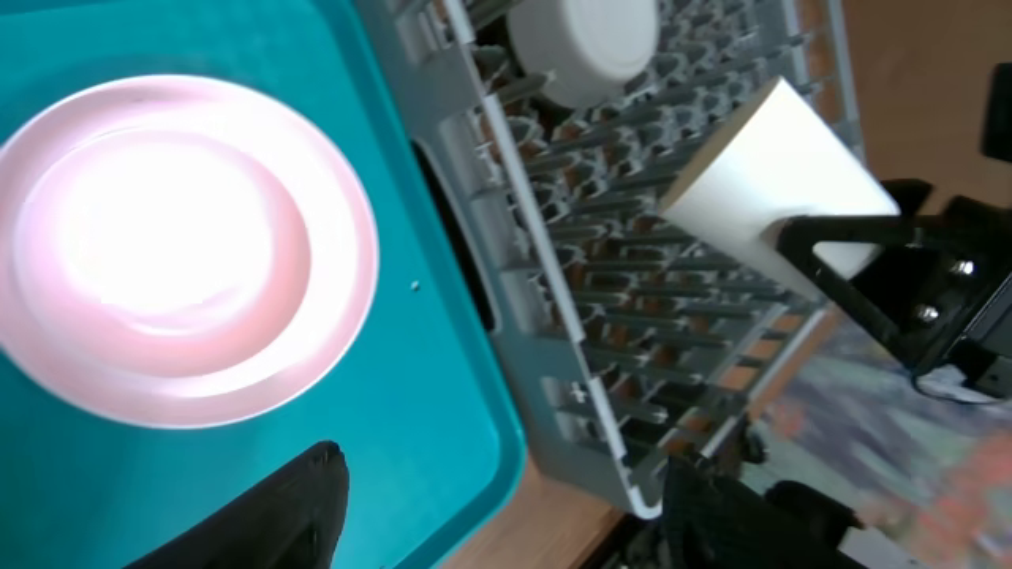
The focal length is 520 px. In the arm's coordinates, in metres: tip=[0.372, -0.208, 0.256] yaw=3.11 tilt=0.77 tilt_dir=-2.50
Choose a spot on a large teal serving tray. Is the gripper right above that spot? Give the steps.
Large teal serving tray: at (111, 484)
Going straight down, the gripper lands at: (241, 339)
Error right in the picture ≈ -0.060 m
Error up in the picture ≈ -0.075 m
Picture right, in the arm's axes = (cos(yaw), sin(yaw)) = (cos(3.11), sin(3.11)) = (-1.000, 0.032)
Picture up, in the arm's axes = (-sin(yaw), cos(yaw)) = (-0.032, -1.000)
Move = error right × picture right + error up × picture up = -0.060 × (-1.000, 0.032) + (-0.075) × (-0.032, -1.000) = (0.062, 0.073) m
New position = tip + move = (0.372, -0.208) + (0.062, 0.073) = (0.434, -0.135) m
Length of the move = √(0.062² + 0.073²) = 0.096 m
Lined up (within 0.02 m)? 0.096 ≥ 0.02, so no
